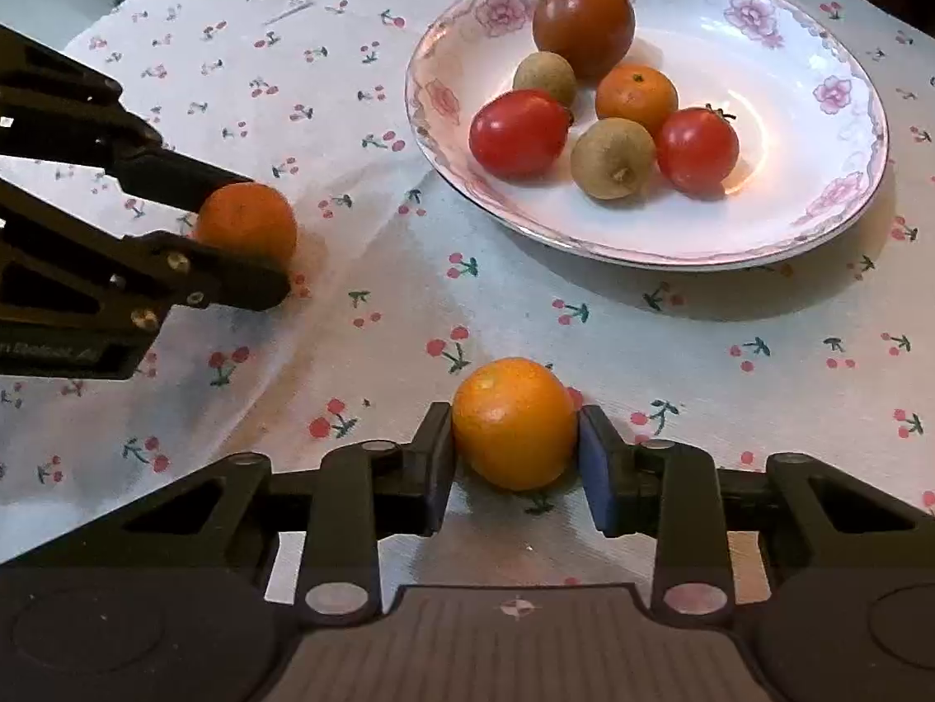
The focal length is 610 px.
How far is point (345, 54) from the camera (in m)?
0.279
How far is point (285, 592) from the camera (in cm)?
13.1
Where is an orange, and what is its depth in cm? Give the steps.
Pixel: (514, 422)
Opposite edges: (508, 491), (520, 357)
Size in pixels = √((520 - 508)² + (491 - 357)²) = 135 px
Physical size ≈ 3.1 cm
Distance from the camera = focal length × physical size / size in pixels = 610 × 3.1 / 135 = 14.0 cm
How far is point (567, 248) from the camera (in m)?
0.170
